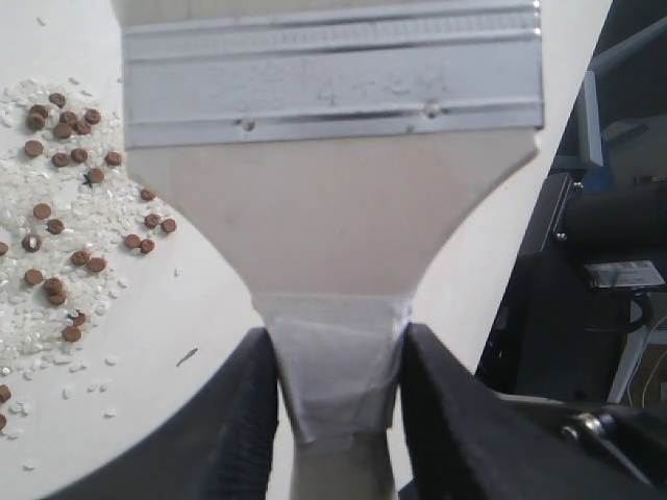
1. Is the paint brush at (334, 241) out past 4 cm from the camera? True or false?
True
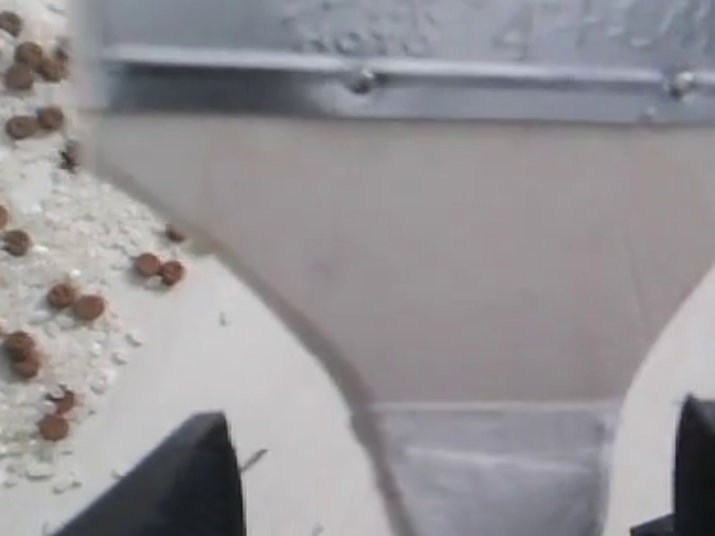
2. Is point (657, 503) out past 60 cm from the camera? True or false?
False
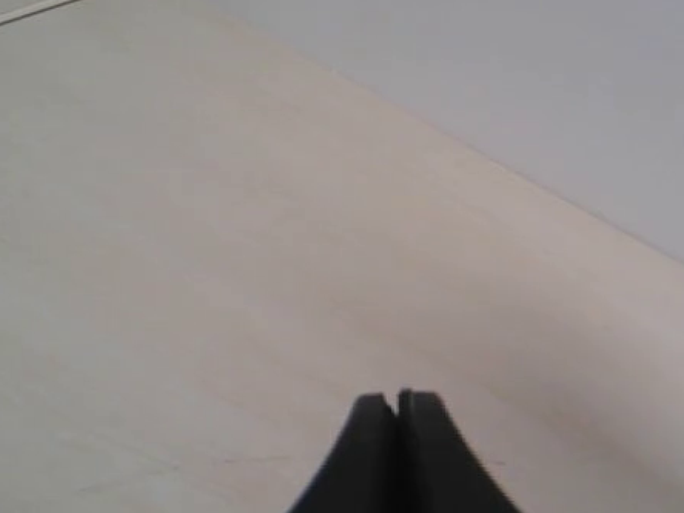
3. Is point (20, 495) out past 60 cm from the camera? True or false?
False
